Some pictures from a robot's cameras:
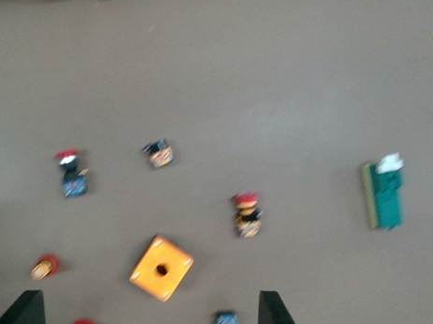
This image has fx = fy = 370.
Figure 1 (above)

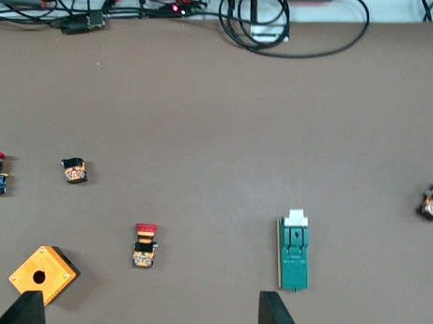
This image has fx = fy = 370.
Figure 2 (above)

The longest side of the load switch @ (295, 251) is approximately 13.7 centimeters.
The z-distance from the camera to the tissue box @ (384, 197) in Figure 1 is 65.5 centimeters.
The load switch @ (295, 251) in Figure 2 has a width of 5.0 centimeters.
